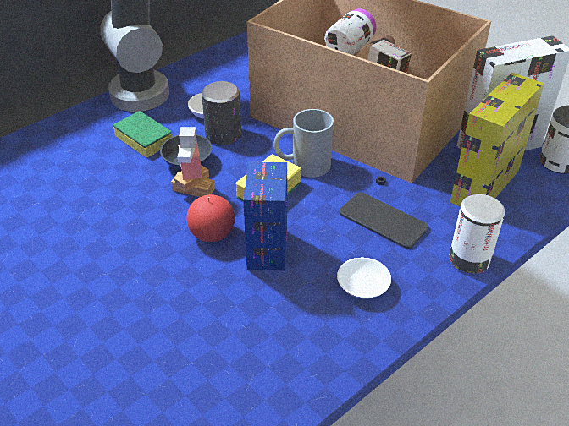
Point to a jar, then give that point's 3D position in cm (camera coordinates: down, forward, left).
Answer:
(351, 31), at (-35.9, 138.7, -13.3)

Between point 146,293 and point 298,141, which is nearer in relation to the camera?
point 146,293

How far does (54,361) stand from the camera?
102.1cm

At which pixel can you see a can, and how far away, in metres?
(566,139), 1.287 metres

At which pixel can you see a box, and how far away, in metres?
[496, 138], 1.143 metres

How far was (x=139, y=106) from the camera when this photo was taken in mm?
1483

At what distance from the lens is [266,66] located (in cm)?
136.9

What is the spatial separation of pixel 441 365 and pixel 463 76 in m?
0.952

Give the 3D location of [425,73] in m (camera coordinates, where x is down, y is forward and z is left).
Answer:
(-0.293, 1.472, -0.294)

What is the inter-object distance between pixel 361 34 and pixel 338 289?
560mm

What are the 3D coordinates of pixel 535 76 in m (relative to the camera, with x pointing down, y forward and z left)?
(-0.245, 1.270, -0.449)

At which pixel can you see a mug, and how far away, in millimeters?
(310, 143), 1280 millimeters

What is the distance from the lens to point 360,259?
1.148 m

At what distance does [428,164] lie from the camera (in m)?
1.359

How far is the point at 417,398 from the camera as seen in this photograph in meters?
1.897

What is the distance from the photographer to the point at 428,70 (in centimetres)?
146.5

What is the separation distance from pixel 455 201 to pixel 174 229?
50.8 cm

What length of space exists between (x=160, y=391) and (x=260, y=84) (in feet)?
2.223

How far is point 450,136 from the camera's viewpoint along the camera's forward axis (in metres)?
1.408

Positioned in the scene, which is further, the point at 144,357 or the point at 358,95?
the point at 358,95
